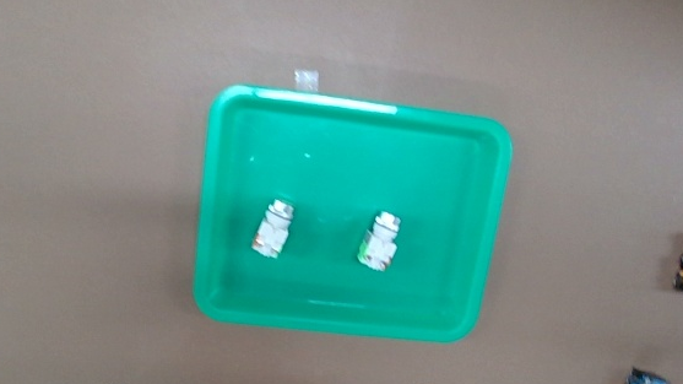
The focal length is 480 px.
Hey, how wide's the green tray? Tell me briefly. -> The true width of the green tray is 0.330 meters.
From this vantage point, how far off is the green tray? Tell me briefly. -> The z-distance from the camera to the green tray is 0.543 meters.
